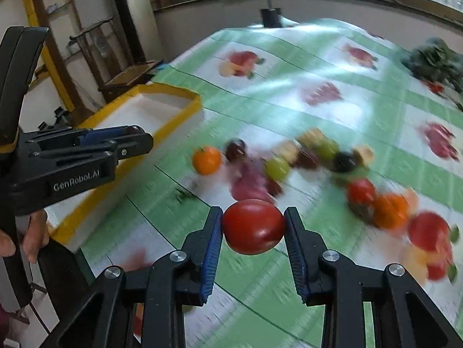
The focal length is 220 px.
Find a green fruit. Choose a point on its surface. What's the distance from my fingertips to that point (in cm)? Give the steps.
Where the fingertips would meet: pixel (250, 218), depth: about 12.9 cm
Green fruit: pixel (278, 168), depth: about 23.6 cm
Forward = object depth - fingertip depth = 23.6 - 12.9 = 10.7 cm
Right of the fingertips: about 3.0 cm
Down from the fingertips: about -2.4 cm
Distance = sqrt(forward^2 + right^2 + down^2) = sqrt(10.7^2 + 3.0^2 + (-2.4)^2) = 11.4 cm
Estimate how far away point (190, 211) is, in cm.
23.3
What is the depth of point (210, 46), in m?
0.488
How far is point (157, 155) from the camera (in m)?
0.289
